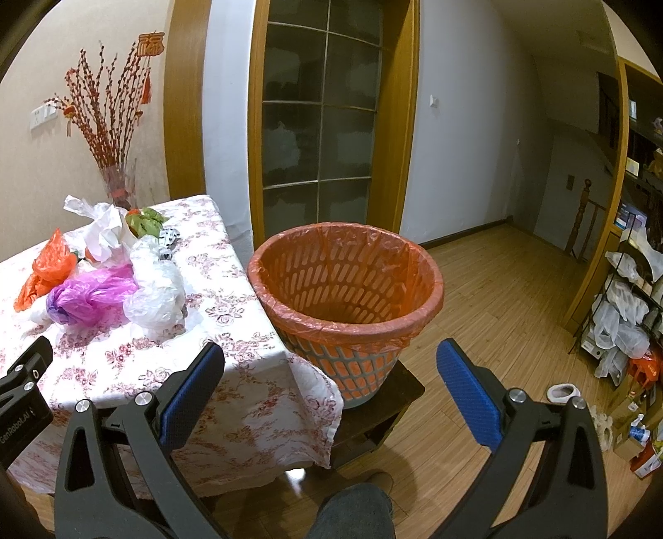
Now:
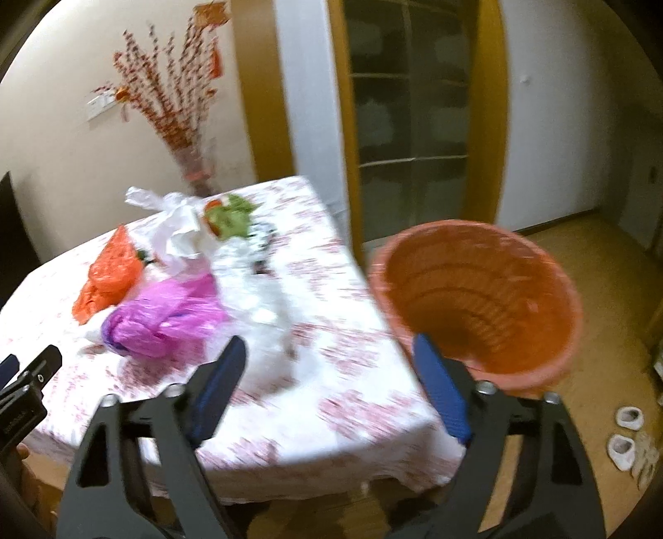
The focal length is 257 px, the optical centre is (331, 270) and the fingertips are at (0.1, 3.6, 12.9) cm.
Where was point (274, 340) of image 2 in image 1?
[170, 296]
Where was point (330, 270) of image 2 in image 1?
[217, 260]
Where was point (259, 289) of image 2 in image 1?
[162, 267]
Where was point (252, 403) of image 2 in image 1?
[154, 346]
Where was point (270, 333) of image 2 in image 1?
[167, 292]
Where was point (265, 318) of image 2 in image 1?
[165, 283]
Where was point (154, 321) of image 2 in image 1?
[87, 291]
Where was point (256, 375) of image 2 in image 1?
[155, 322]
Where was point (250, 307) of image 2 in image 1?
[155, 278]
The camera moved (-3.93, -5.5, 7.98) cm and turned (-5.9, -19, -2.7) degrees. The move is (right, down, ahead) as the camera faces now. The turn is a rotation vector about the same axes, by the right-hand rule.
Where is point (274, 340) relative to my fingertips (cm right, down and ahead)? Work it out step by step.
In image 1: (170, 296)
Lens distortion: large, but it has little effect on this depth
Without the rotation = (170, 296) rotated by (5.9, 19, 2.7) degrees = (271, 263)
Parallax in y = 263 - 340 = -77 px
Pixels from centre = 263 - 270 = -7 px
Depth = (focal length * move down - pixels from centre * move ahead) / parallax = (257 * (-5.5) - (-7) * 7.98) / (-77) = (-1413.5 - (-55.86)) / (-77) = -1357.64 / (-77) = 17.6 cm
Right of the camera: about -4.0 cm
Down from the camera: about 5.0 cm
From the fingertips = (right, down, depth) - fingertips = (-4.0, 5.0, 17.6) - (0.1, 3.6, 12.9) = (-4.1, 1.4, 4.7) cm
Between the fingers? no
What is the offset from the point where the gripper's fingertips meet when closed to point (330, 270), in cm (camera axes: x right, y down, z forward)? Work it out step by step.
In image 1: (217, 260)
Lens distortion: small
Without the rotation = (217, 260) rotated by (5.9, 19, 2.7) degrees = (309, 232)
Parallax in y = 232 - 270 = -38 px
Pixels from centre = 232 - 270 = -38 px
Depth = (focal length * move down - pixels from centre * move ahead) / parallax = (257 * (-5.5) - (-38) * 7.98) / (-38) = (-1413.5 - (-303.24)) / (-38) = -1110.26 / (-38) = 29.2 cm
Right of the camera = (x - centre x) * depth / focal length = (330 - 331) * 29.2 / 257 = -0.1 cm
Down from the camera = (y - centre y) * depth / focal length = (270 - 270) * 29.2 / 257 = 0.0 cm
From the fingertips = (right, down, depth) - fingertips = (-0.1, 0.0, 29.2) - (0.1, 3.6, 12.9) = (-0.2, -3.6, 16.3) cm
Between the fingers? no
